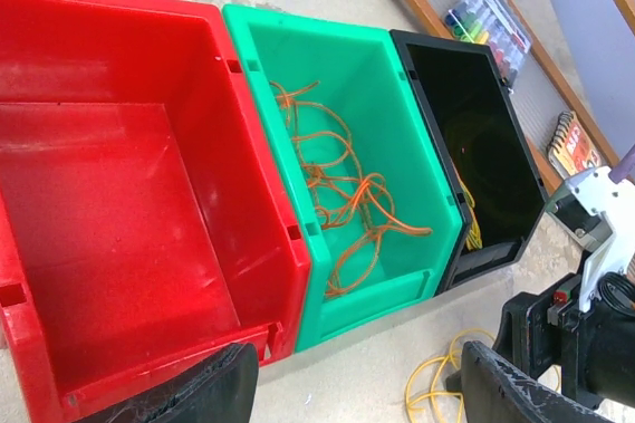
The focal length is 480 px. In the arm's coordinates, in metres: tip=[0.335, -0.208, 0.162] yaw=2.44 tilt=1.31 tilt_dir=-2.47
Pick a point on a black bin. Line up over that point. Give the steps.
Black bin: pixel (465, 145)
Spot straight below the gripper: (199, 406)
Error right in the picture ≈ 0.186 m
Error up in the picture ≈ 0.238 m
Picture right, in the arm's axes = (cos(yaw), sin(yaw)) = (cos(2.44), sin(2.44)) = (-0.764, 0.645)
Picture up, in the arm's axes = (-sin(yaw), cos(yaw)) = (-0.645, -0.764)
Move = error right × picture right + error up × picture up = 0.186 × (-0.764, 0.645) + 0.238 × (-0.645, -0.764) = (-0.296, -0.062) m
New position = tip + move = (0.335, -0.208) + (-0.296, -0.062) = (0.039, -0.270) m
Length of the move = √((-0.296)² + (-0.062)²) = 0.302 m
Lined up to begin with (within 0.02 m)? 0.302 ≥ 0.02, so no
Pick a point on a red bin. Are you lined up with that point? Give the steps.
Red bin: pixel (114, 223)
Spot straight below the gripper: (199, 406)
Error right in the picture ≈ -0.061 m
Error up in the picture ≈ 0.090 m
Picture right, in the arm's axes = (cos(yaw), sin(yaw)) = (cos(2.44), sin(2.44)) = (-0.764, 0.645)
Picture up, in the arm's axes = (-sin(yaw), cos(yaw)) = (-0.645, -0.764)
Move = error right × picture right + error up × picture up = -0.061 × (-0.764, 0.645) + 0.090 × (-0.645, -0.764) = (-0.011, -0.108) m
New position = tip + move = (0.335, -0.208) + (-0.011, -0.108) = (0.324, -0.316) m
Length of the move = √((-0.011)² + (-0.108)²) = 0.109 m
Lined up (within 0.02 m)? 0.109 ≥ 0.02, so no
